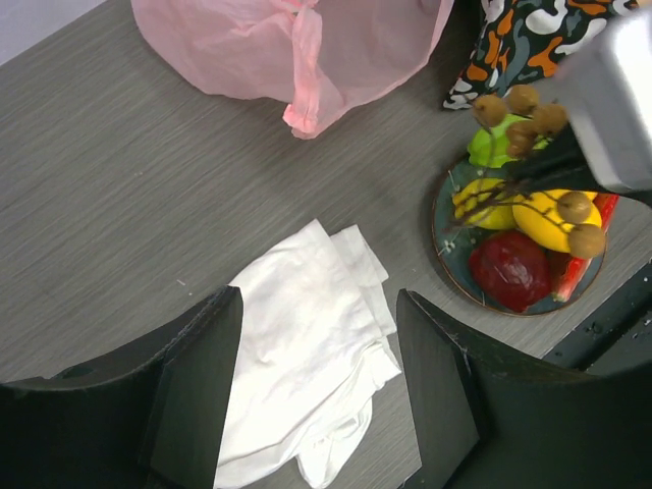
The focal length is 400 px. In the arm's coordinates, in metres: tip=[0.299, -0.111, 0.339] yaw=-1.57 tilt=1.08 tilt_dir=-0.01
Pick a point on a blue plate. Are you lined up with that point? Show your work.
Blue plate: at (453, 255)
Spot straight below the gripper: (316, 317)
Offset right in the image ~ 0.160 m
Offset up in the image ~ 0.071 m
Image right, in the arm's axes = (cos(yaw), sin(yaw)) = (cos(-1.57), sin(-1.57)) = (0.001, -1.000)
Image up, in the arm's axes = (-sin(yaw), cos(yaw)) = (1.000, 0.001)
Move = offset right * image right + offset up * image up = 0.160 * (0.001, -1.000) + 0.071 * (1.000, 0.001) = (0.071, -0.160) m
Goal = tip + move = (0.299, -0.111) + (0.071, -0.160) = (0.370, -0.271) m
Length of the move = sqrt(0.071**2 + (-0.160)**2) = 0.175 m
Lined up (within 0.02 m)? 0.175 >= 0.02, so no
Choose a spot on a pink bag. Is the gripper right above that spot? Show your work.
Pink bag: at (329, 56)
Spot straight below the gripper: (316, 317)
Offset right in the image ~ 0.015 m
Offset up in the image ~ 0.325 m
Image right, in the arm's axes = (cos(yaw), sin(yaw)) = (cos(-1.57), sin(-1.57)) = (0.001, -1.000)
Image up, in the arm's axes = (-sin(yaw), cos(yaw)) = (1.000, 0.001)
Move = offset right * image right + offset up * image up = 0.015 * (0.001, -1.000) + 0.325 * (1.000, 0.001) = (0.325, -0.015) m
Goal = tip + move = (0.299, -0.111) + (0.325, -0.015) = (0.624, -0.126) m
Length of the move = sqrt(0.325**2 + (-0.015)**2) = 0.325 m
Lined up (within 0.02 m)? 0.325 >= 0.02, so no
